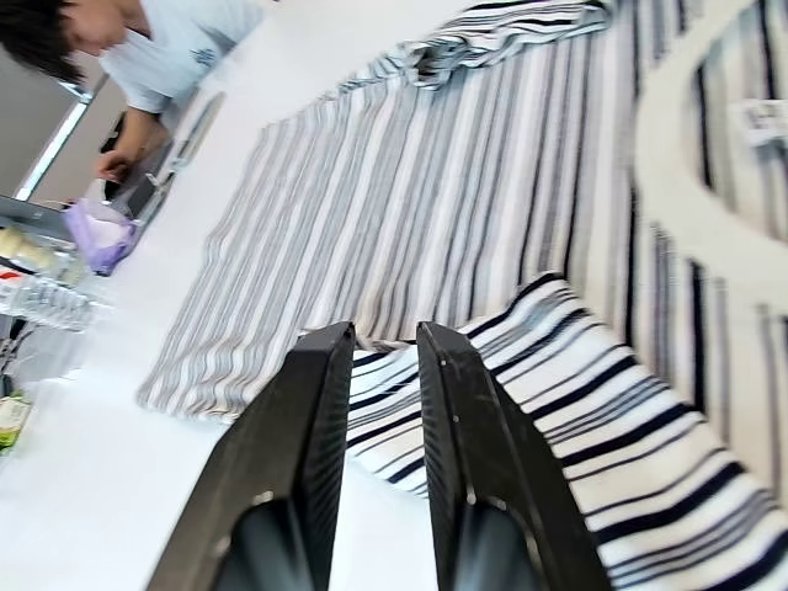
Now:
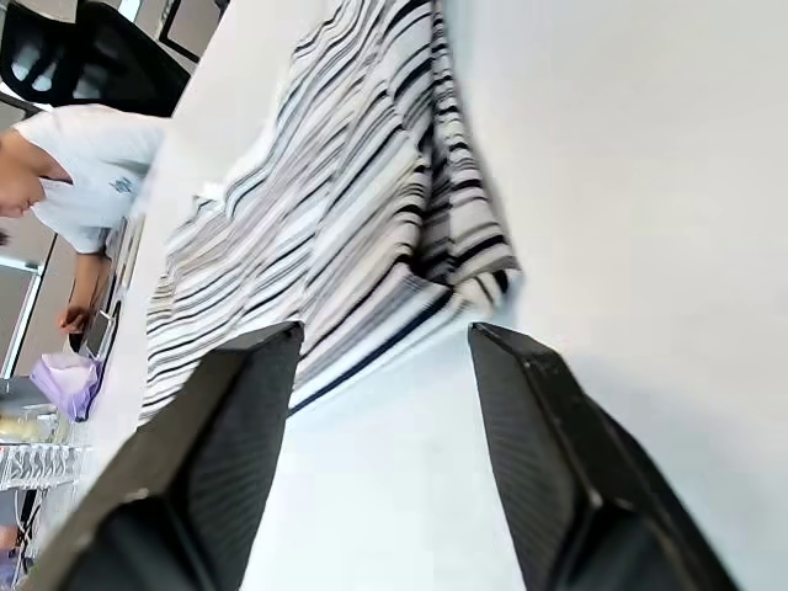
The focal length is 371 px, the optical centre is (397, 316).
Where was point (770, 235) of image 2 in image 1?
out of view
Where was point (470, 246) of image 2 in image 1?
moved
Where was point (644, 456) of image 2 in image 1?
on the gripper
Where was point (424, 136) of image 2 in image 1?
moved
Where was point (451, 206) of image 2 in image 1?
moved
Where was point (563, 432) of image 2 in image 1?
on the gripper
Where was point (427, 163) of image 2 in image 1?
moved
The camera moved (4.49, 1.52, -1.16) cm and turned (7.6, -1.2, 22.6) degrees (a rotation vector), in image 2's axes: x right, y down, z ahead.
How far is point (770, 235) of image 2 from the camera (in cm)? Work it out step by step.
Match in image 1: out of view, so can't triangulate
Depth ≈ 8.3 cm
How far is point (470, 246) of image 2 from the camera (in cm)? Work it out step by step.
Match in image 1: it moved, so can't triangulate
Depth ≈ 13.0 cm
